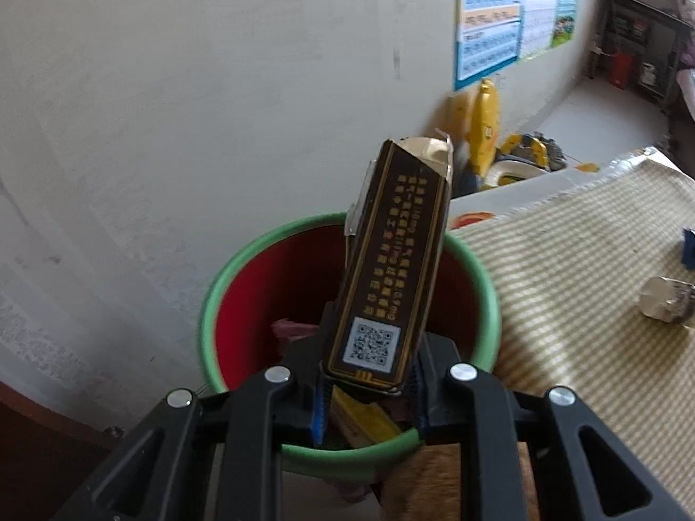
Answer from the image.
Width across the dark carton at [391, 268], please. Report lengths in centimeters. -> 2.5 centimeters
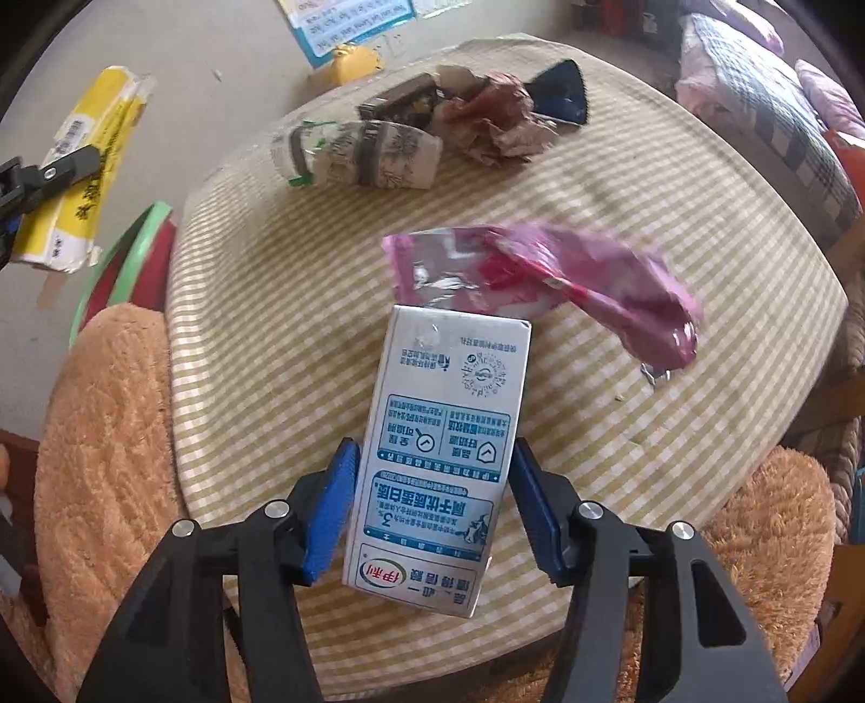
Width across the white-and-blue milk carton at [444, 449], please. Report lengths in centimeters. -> 4.9 centimeters
